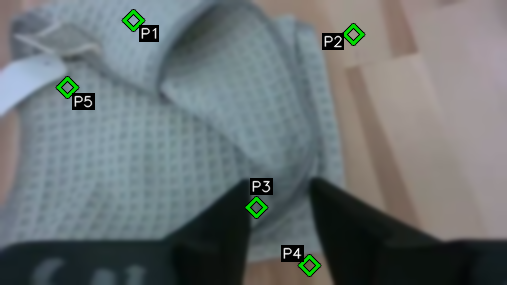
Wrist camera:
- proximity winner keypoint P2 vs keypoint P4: Keypoint P4
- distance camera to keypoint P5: 15.2 cm
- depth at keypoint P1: 13.1 cm
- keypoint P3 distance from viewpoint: 12.7 cm
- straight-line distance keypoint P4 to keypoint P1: 15.4 cm
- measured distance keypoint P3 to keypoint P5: 13.3 cm
